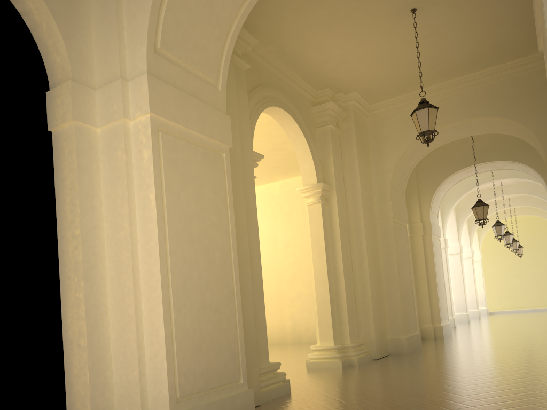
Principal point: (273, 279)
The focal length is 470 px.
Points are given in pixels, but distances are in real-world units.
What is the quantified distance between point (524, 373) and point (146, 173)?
676cm

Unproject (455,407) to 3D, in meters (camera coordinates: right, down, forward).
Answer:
(2.28, 1.60, 5.84)

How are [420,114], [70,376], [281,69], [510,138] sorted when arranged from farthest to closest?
[510,138] → [281,69] → [420,114] → [70,376]

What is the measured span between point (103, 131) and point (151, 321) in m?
2.19

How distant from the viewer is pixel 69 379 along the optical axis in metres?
4.96

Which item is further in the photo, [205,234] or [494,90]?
[494,90]

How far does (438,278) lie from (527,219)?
22.4 m

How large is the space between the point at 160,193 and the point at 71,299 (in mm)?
1461

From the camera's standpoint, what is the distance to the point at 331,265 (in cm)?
1110

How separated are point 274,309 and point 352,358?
878 cm

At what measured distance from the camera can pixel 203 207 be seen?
5558mm

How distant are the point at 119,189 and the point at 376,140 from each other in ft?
29.8

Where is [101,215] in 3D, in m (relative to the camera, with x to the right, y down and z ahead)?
(-1.89, -0.71, 5.14)

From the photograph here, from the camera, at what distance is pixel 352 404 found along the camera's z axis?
653 centimetres

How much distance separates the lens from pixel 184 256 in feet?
17.0

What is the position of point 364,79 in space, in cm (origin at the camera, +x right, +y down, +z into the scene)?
(213, -468, 1095)

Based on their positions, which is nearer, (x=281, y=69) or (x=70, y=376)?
(x=70, y=376)

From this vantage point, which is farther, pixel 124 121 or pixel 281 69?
pixel 281 69

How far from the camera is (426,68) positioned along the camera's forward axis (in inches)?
419

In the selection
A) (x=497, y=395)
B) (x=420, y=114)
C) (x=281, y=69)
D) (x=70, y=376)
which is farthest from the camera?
(x=281, y=69)

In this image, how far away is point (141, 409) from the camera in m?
4.83

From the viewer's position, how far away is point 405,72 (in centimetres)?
1077

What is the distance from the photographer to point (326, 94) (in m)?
11.3
